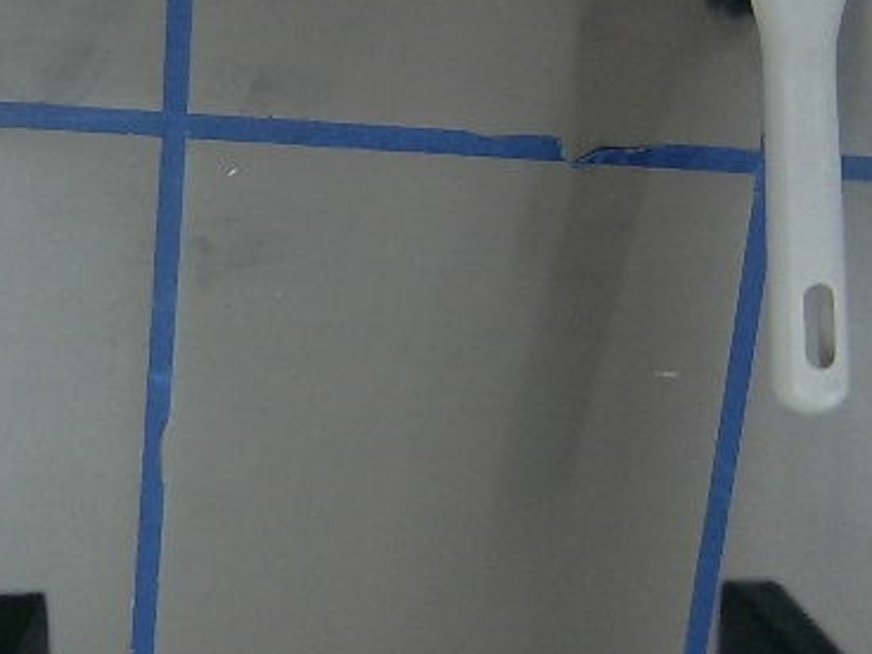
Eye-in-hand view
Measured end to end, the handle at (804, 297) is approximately 13 cm.
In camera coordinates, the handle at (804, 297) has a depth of 37 cm.
